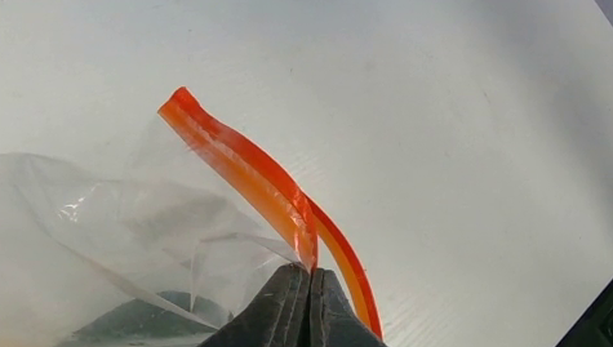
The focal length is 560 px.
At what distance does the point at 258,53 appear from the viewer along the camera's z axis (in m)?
0.435

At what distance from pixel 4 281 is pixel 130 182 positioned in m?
0.089

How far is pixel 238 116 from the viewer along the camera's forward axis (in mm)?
403

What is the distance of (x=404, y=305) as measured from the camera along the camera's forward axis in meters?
0.398

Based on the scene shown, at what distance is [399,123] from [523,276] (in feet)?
0.547

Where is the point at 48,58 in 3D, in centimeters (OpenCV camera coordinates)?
(-16.1, -7.1, 36.1)

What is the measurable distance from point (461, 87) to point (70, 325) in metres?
0.387

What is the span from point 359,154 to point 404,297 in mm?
115

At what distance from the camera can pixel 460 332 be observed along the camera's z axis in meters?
0.409

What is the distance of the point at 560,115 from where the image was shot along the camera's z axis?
0.576m

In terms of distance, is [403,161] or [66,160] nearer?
[66,160]

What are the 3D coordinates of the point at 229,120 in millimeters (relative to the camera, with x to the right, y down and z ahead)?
(-54, -36, 398)

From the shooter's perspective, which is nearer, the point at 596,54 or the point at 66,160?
the point at 66,160

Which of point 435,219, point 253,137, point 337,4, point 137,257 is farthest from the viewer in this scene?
point 337,4

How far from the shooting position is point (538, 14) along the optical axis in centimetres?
63.4

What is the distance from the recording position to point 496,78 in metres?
0.552

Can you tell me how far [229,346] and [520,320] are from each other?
407 millimetres

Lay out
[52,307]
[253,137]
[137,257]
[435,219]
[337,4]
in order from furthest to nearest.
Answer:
1. [337,4]
2. [435,219]
3. [253,137]
4. [137,257]
5. [52,307]

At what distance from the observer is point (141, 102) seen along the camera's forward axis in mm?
375

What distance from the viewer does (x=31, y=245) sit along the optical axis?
1.017 feet

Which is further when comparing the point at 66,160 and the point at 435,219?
the point at 435,219

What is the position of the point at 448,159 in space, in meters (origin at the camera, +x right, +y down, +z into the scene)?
(0.122, -0.012, 0.477)

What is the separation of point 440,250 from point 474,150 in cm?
11.2
